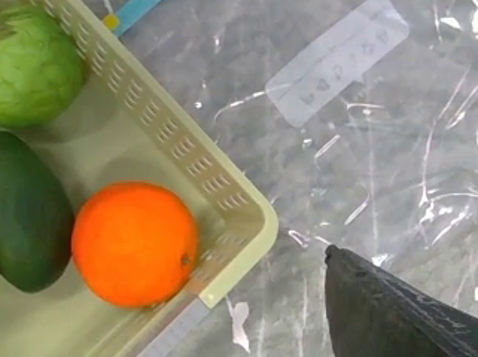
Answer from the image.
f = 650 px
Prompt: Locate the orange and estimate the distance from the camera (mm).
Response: (x=134, y=244), 360 mm

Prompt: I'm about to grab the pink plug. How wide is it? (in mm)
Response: I'd need a view that shows the pink plug, and this one doesn't.

